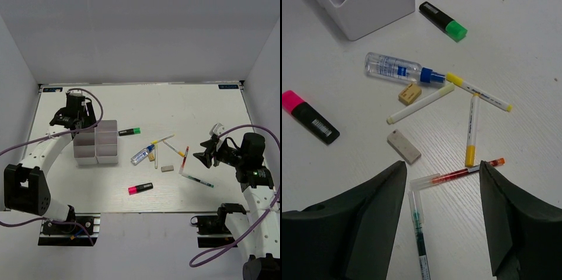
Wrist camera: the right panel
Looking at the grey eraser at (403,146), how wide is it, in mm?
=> 24 mm
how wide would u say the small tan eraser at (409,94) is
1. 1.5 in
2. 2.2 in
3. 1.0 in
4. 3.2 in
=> 3
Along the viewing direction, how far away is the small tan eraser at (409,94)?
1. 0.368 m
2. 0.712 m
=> 1
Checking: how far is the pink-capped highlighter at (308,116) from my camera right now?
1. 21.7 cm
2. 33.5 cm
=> 2
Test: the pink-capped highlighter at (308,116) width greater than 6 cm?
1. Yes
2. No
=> 2
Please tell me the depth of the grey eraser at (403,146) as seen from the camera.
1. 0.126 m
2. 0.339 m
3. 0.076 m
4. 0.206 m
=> 2
